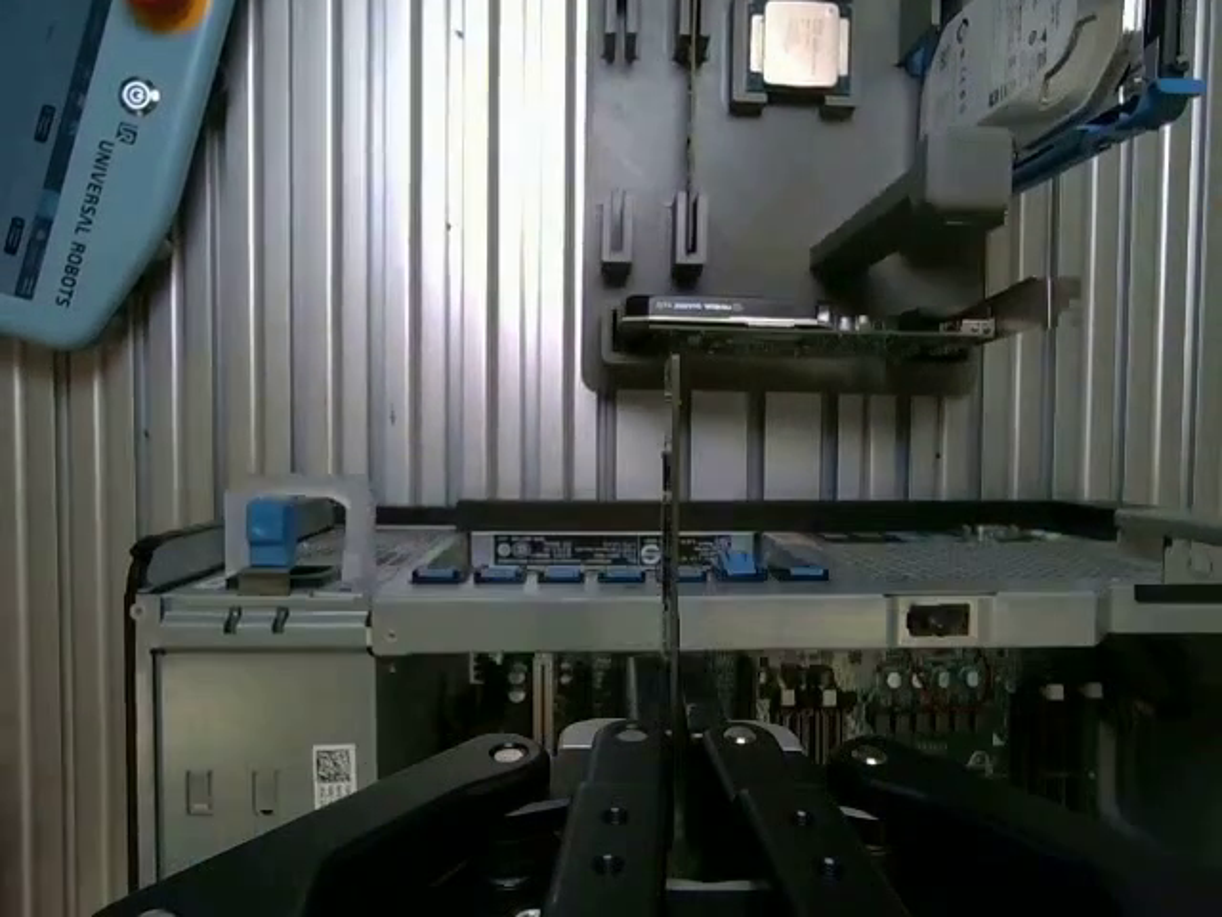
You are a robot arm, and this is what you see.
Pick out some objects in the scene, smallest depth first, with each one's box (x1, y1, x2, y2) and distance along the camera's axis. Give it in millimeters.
1. metal server chassis: [132, 504, 1222, 657], 254 mm
2. silver hard drive: [920, 0, 1144, 151], 290 mm
3. CPU processor chip: [752, 0, 842, 90], 370 mm
4. gray plastic tray: [582, 0, 983, 394], 385 mm

